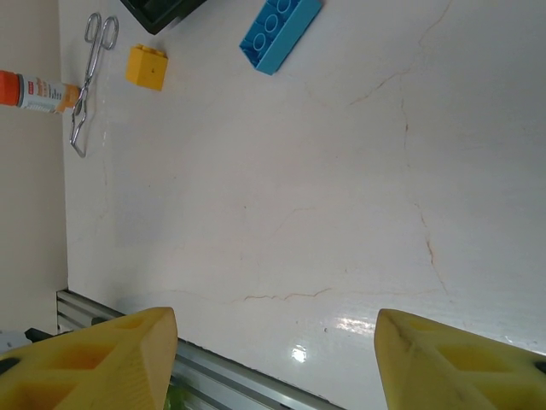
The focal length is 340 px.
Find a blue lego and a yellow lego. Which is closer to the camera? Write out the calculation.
Blue lego: pixel (283, 20), depth ≈ 24.9 cm
Yellow lego: pixel (147, 67), depth ≈ 37.8 cm
Compare the depths: 24.9 < 37.8
Answer: blue lego
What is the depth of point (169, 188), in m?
0.394
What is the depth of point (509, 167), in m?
0.171
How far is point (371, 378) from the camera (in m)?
0.226
